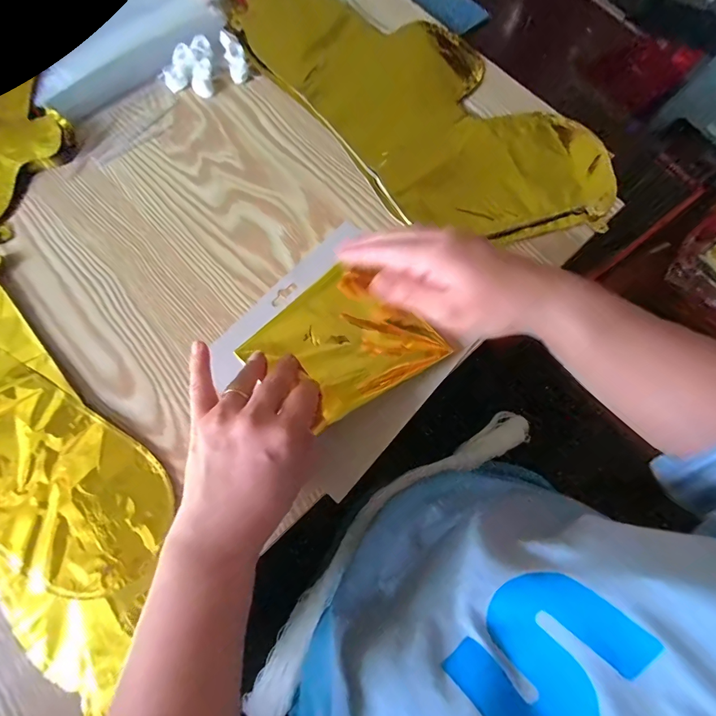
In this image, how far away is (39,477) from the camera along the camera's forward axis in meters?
0.290

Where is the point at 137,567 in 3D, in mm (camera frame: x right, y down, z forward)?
(-153, 146, 272)

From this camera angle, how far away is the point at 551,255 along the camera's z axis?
1.203ft

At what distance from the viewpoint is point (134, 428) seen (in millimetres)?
306

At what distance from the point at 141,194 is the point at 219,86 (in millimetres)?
146

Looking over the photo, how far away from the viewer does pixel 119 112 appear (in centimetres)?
39.3

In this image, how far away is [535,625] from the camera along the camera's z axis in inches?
7.18

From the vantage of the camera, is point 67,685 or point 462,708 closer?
point 462,708

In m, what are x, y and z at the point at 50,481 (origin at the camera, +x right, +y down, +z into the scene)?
(-0.228, 0.092, 0.290)

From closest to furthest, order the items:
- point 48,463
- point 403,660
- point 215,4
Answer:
point 403,660 < point 48,463 < point 215,4

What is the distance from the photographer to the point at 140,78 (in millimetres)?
403

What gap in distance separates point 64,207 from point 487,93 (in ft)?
1.464

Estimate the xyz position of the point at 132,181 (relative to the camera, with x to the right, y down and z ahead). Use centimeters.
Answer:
(-21.7, -17.0, 37.5)

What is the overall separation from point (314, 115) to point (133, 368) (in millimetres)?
307

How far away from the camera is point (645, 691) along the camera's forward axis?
5.80 inches

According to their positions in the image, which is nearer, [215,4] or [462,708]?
[462,708]

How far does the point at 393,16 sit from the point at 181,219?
0.353 m

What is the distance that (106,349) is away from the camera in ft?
1.073

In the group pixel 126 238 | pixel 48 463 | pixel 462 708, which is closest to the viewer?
pixel 462 708

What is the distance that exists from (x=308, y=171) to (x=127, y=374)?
0.251m

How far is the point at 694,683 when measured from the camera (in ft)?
0.470

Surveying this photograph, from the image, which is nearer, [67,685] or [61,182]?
[67,685]
